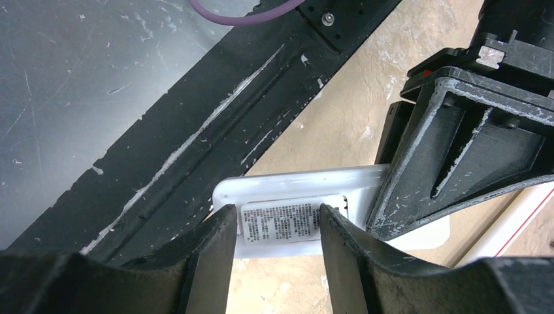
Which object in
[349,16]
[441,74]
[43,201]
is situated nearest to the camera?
[441,74]

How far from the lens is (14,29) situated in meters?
0.249

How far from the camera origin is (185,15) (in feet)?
0.910

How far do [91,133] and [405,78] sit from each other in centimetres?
33.2

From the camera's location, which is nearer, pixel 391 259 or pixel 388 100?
pixel 391 259

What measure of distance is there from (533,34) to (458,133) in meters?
0.050

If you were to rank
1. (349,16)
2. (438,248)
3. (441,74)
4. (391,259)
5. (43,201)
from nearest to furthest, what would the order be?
(391,259), (441,74), (43,201), (349,16), (438,248)

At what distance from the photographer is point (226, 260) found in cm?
11.2

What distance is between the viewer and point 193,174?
0.915 feet

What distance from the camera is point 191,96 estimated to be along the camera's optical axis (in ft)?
0.909

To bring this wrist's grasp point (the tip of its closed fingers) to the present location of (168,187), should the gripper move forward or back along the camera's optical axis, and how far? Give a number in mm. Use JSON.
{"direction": "forward", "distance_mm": 125}

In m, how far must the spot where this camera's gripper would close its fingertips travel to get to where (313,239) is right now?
0.023

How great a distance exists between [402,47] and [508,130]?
230mm

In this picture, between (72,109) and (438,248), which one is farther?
(438,248)

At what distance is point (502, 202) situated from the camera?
0.344 m

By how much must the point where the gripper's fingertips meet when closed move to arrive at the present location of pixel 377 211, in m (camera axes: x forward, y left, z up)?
(-0.012, -0.047, 0.002)

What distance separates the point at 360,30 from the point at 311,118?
113 mm

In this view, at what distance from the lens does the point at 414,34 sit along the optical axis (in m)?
0.327

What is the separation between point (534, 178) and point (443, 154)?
40 millimetres

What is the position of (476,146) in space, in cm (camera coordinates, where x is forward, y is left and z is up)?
(12.9, -8.9, 0.7)

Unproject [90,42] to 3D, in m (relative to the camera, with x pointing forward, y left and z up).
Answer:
(0.260, 0.178, 0.110)

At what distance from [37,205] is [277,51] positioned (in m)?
0.266

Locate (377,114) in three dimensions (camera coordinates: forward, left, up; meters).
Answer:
(0.316, -0.107, 0.052)

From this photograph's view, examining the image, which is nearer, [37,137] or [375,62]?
[37,137]

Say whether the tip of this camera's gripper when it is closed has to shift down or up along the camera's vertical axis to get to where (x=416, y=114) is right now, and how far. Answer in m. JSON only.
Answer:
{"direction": "up", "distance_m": 0.047}

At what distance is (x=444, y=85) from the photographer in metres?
0.116

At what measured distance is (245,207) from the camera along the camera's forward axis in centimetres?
14.1
